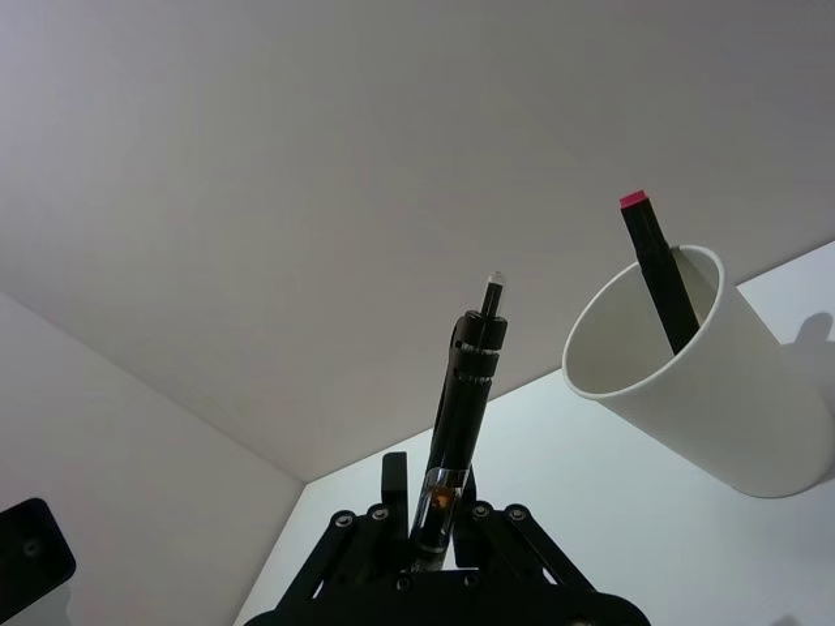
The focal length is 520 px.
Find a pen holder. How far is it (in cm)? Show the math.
Pixel: (723, 403)
Edges: (670, 448), (753, 311)
Span in pixels = √((753 − 670)² + (448 − 311)²) = 160 px
Physical span ≈ 7.1 cm
Distance = focal length × physical span / span in pixels = 520 × 7.1 / 160 = 23.1 cm
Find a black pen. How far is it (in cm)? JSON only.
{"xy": [479, 331], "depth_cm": 14.1}
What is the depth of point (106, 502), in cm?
66.2
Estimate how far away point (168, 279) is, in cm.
57.0
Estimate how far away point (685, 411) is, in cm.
21.3
